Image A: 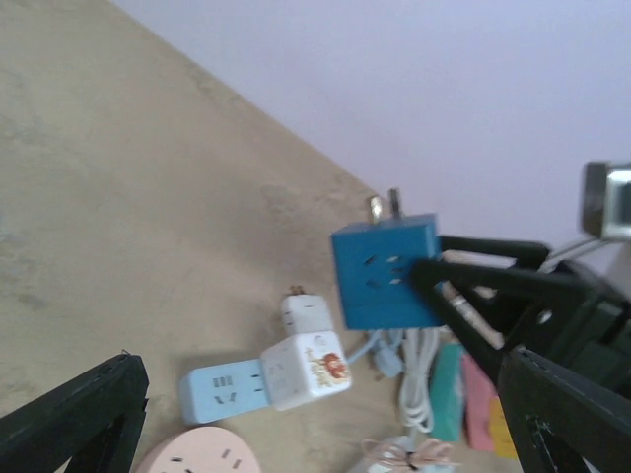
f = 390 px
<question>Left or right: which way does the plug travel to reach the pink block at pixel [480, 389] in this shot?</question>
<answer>right</answer>
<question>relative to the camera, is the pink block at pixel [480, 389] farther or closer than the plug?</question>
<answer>farther</answer>
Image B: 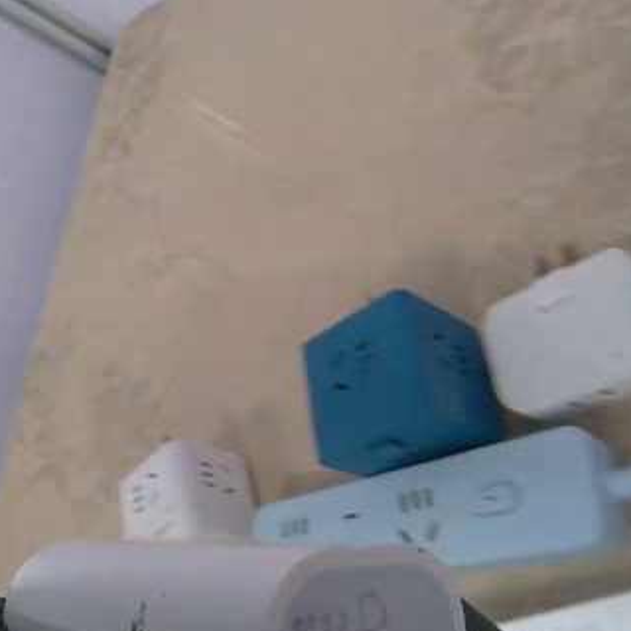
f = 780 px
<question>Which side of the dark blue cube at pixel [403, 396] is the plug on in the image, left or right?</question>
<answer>right</answer>
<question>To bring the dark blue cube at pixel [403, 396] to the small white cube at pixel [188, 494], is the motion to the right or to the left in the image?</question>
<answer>left</answer>
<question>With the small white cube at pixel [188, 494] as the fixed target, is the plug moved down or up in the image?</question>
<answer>down</answer>
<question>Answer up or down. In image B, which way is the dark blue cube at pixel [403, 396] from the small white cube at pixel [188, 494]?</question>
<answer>up</answer>
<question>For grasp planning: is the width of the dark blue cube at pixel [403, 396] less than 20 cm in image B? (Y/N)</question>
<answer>Y</answer>
